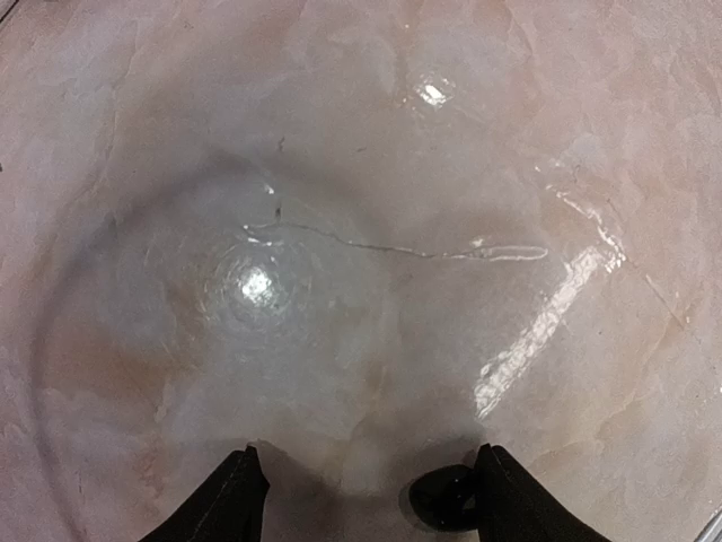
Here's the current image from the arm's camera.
**Report the depth value at the spot at [650, 446]. Round it.**
Roughly 10 cm

**What's the distance from my viewpoint to the spot at [357, 158]? Round it.**
Roughly 10 cm

**How far does the camera sit from the loose black earbud at [442, 498]? Round it.**
Roughly 10 cm

**Depth reading at the spot at [502, 435]? Round it.**
Roughly 10 cm

**Compute the depth of the spot at [218, 210] in camera coordinates. Round it.**
Roughly 10 cm

**Quick one: depth of the spot at [166, 359]? Round it.**
Roughly 10 cm

